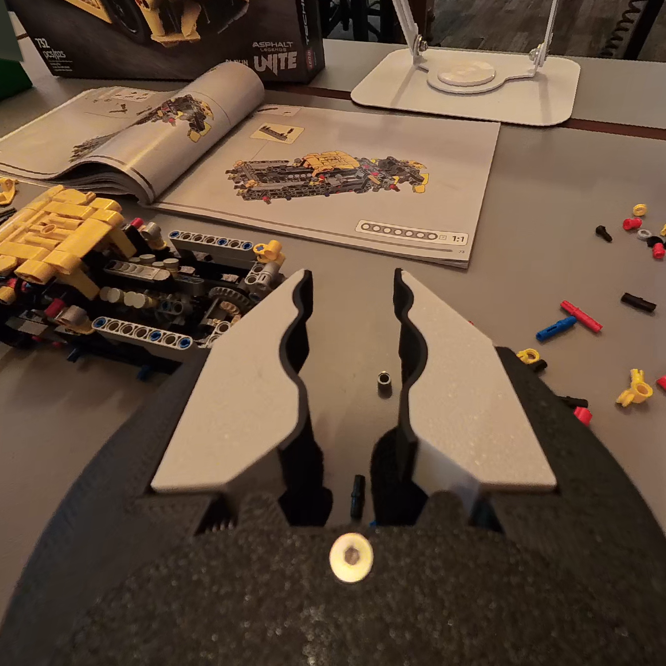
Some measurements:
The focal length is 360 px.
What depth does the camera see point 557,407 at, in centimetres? 7.4 centimetres or so.
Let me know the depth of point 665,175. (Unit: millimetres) That's 248 millimetres.
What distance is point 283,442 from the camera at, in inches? 2.8 inches, roughly.
